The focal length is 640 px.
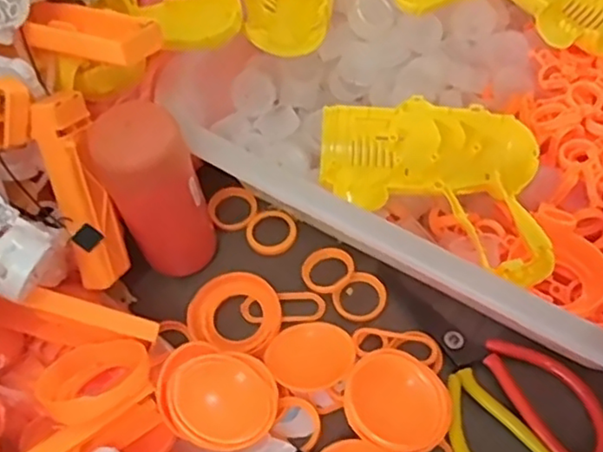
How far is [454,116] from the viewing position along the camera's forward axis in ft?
1.326

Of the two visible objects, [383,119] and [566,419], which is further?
[383,119]

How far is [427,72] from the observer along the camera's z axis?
443 millimetres

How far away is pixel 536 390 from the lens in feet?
1.219

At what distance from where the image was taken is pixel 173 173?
0.375 meters

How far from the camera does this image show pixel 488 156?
405 millimetres

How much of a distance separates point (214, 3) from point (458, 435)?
0.967ft

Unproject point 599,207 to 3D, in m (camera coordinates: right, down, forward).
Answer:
(0.185, -0.011, 0.387)

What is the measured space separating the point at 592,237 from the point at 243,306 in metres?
0.231

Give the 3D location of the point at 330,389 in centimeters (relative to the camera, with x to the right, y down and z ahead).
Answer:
(1.9, 10.1, 38.4)

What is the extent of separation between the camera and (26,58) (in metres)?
0.363

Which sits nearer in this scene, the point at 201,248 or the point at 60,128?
the point at 60,128

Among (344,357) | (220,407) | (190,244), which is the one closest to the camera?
(220,407)

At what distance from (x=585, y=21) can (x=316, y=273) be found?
255mm

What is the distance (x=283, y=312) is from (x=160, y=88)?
6.47 inches

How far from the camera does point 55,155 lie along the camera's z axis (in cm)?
35.6

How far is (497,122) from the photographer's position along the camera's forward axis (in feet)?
1.316

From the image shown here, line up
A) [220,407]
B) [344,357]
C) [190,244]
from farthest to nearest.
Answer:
1. [190,244]
2. [344,357]
3. [220,407]

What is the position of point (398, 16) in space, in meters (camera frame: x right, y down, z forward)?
(0.069, -0.145, 0.456)

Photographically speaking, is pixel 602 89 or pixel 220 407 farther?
pixel 602 89

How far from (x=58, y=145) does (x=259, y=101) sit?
14.5 centimetres

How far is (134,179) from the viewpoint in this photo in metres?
0.363

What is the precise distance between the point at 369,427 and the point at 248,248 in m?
0.163
